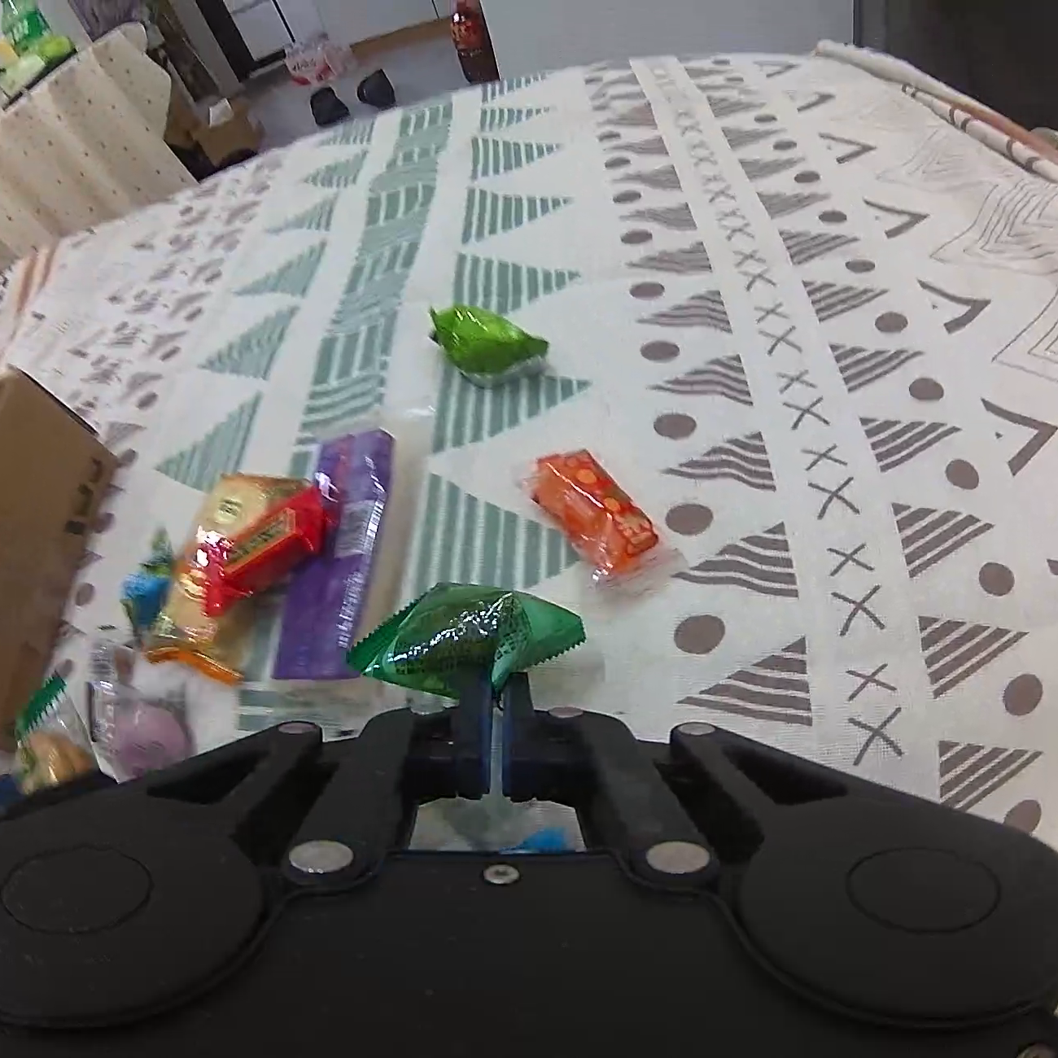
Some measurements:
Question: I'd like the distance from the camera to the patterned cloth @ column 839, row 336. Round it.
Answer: 25 cm

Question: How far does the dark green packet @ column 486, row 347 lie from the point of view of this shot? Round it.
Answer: 27 cm

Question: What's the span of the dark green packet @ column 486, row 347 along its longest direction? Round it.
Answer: 5 cm

